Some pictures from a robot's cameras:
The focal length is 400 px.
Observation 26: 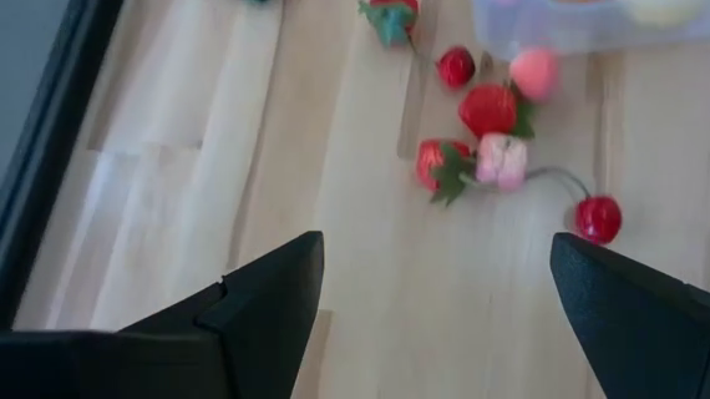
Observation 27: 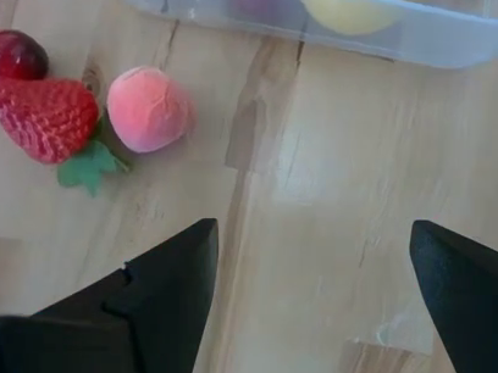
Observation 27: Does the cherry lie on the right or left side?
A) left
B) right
A) left
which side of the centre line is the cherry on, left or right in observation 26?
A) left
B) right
B) right
